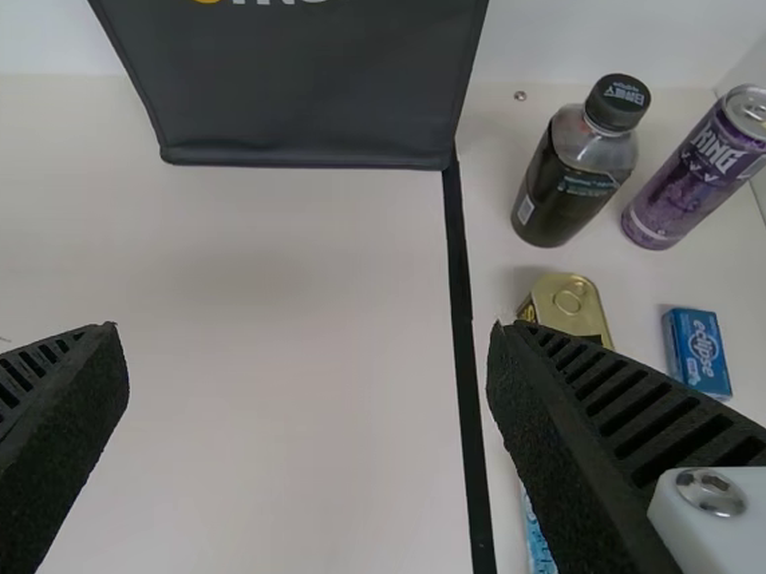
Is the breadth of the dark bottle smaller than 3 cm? no
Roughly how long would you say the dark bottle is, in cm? about 16.2 cm
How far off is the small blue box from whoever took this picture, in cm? about 44.8 cm
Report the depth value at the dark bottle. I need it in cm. about 39.5 cm
